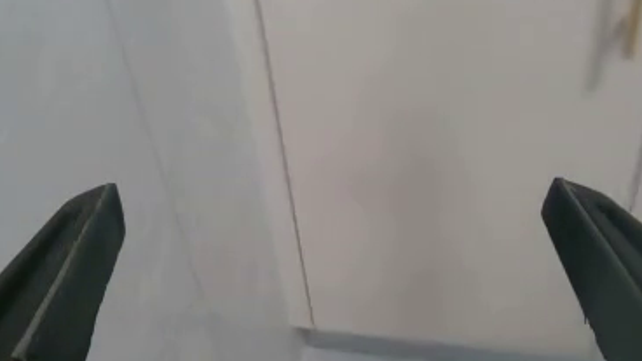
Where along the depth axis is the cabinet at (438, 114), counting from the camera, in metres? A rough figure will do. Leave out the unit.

0.64

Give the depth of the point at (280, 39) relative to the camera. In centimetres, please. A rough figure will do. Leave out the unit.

63

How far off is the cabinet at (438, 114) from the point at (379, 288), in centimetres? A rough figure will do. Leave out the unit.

28

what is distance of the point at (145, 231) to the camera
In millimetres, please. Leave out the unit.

479

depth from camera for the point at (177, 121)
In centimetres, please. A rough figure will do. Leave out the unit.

52

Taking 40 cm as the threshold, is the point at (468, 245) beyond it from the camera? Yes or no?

Yes.

